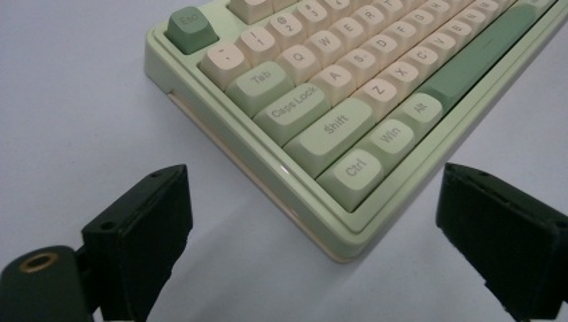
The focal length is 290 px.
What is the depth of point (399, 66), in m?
0.142
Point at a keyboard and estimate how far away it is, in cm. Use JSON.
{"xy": [338, 90], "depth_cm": 13.1}
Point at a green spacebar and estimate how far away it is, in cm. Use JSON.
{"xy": [452, 81], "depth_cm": 14.2}
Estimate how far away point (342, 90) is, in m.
0.132
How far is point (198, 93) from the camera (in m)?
0.128
